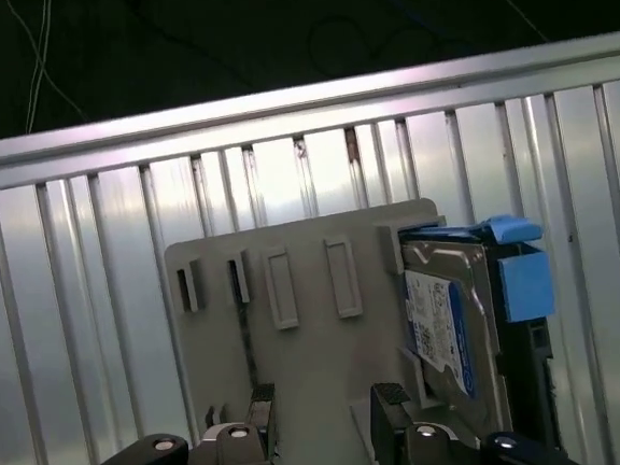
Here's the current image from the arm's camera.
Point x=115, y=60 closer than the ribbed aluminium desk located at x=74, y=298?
No.

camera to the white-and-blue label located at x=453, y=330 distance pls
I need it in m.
0.223 m.

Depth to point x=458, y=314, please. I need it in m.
0.213 m.

